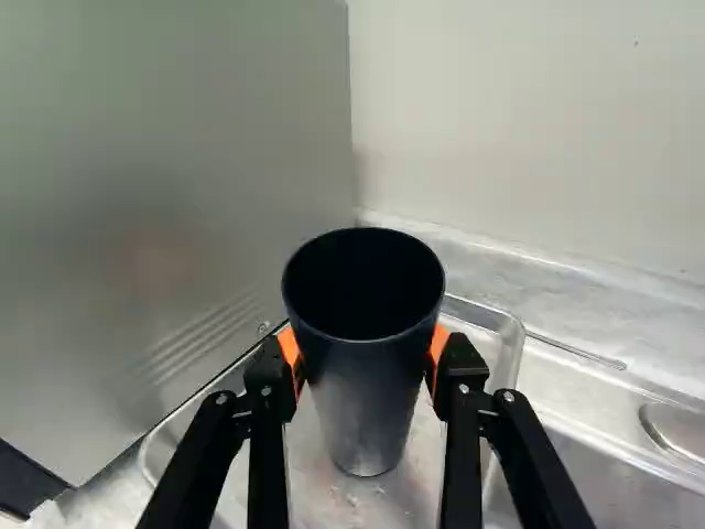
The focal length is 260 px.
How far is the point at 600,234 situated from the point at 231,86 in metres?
0.370

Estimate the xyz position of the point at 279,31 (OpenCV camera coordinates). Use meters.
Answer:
(-0.063, -0.185, 0.196)

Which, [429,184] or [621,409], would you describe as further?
[429,184]

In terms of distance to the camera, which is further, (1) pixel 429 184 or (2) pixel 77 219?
(1) pixel 429 184

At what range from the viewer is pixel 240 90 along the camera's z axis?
187mm

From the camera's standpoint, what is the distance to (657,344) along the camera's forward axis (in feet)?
0.884

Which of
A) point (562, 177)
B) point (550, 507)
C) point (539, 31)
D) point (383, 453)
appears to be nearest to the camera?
point (550, 507)

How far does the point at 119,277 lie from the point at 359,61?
34.8cm

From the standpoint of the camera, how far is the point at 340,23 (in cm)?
24.3

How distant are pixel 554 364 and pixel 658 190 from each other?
0.645 feet

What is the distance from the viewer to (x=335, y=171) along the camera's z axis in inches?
11.75

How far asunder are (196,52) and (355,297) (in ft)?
0.593

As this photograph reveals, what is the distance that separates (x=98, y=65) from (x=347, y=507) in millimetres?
306

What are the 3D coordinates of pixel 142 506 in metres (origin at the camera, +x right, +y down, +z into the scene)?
(-0.164, 0.173, 0.189)

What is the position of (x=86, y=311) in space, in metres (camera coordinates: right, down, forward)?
(-0.161, 0.021, 0.150)

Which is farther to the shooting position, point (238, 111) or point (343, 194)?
point (343, 194)

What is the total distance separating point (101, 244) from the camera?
147 mm

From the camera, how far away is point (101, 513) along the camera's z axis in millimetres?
184

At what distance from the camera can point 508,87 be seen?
26.3cm

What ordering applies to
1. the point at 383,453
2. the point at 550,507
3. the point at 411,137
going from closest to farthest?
1. the point at 550,507
2. the point at 383,453
3. the point at 411,137

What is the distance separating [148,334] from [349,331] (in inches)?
5.57

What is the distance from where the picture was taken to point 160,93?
149 mm

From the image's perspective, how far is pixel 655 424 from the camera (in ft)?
0.741
